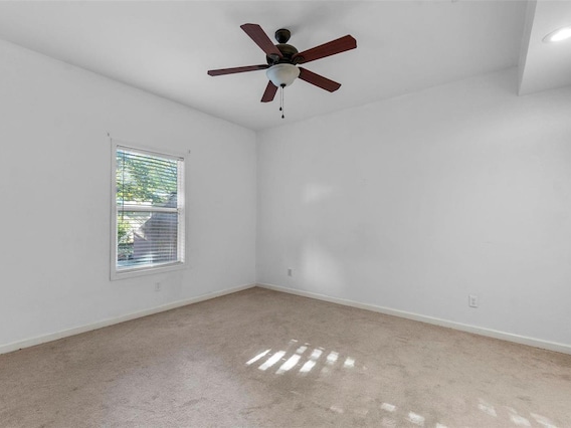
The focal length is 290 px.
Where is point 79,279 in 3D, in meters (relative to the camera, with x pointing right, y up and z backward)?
(-2.19, -0.70, -3.03)

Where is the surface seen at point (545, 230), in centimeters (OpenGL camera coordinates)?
(250, -16, -285)

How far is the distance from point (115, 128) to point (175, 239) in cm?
159

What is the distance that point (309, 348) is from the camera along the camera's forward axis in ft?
9.02

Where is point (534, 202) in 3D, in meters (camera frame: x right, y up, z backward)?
(2.44, 0.11, -2.90)

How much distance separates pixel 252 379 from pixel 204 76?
302 cm

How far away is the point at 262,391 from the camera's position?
2.04 metres

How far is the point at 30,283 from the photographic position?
106 inches

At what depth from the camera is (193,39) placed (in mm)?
2512

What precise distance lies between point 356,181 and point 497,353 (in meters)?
2.41

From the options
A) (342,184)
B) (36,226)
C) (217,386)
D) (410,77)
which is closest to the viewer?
(217,386)

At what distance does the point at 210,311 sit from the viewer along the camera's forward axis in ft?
12.4

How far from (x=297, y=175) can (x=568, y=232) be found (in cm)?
324

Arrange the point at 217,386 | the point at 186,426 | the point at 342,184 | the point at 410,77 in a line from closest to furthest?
the point at 186,426
the point at 217,386
the point at 410,77
the point at 342,184

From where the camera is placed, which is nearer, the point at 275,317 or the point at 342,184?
the point at 275,317

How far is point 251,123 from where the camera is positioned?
479 cm

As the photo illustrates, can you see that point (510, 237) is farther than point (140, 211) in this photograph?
No

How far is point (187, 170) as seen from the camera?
4099 mm

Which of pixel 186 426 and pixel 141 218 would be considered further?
pixel 141 218

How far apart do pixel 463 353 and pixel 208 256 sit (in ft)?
11.0

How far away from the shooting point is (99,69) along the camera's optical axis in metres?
3.08

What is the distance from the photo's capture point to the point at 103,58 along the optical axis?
2.84 meters

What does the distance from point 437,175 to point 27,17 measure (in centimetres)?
417
